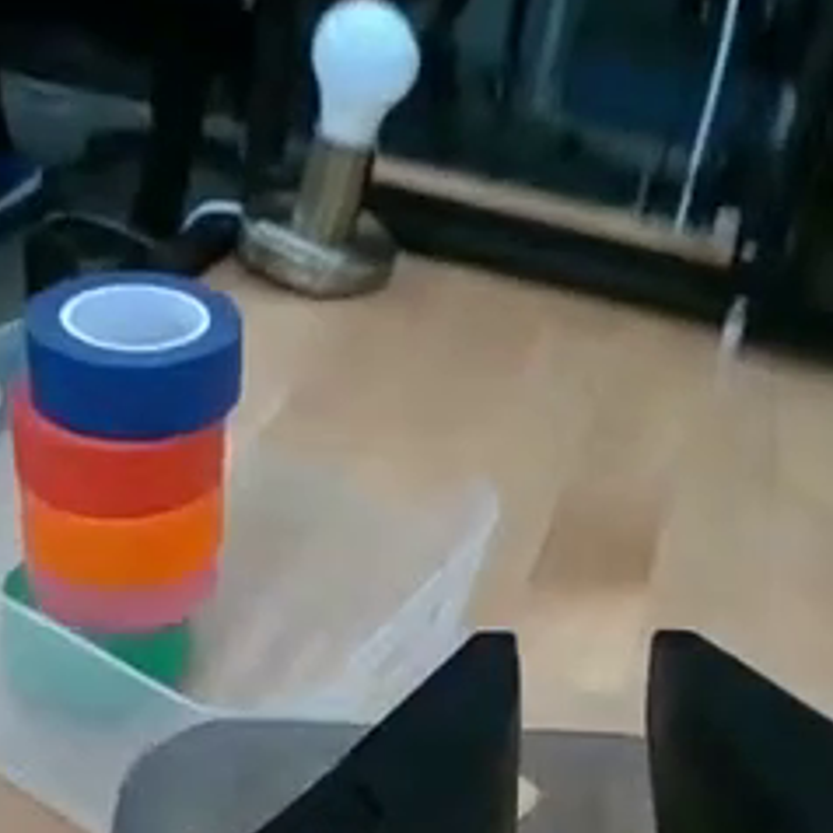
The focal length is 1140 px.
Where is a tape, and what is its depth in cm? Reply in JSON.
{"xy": [138, 554], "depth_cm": 33.7}
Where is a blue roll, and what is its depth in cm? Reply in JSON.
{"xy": [131, 330], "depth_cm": 32.2}
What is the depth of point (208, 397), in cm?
32.5
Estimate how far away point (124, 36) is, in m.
2.269
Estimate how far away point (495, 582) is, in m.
0.461
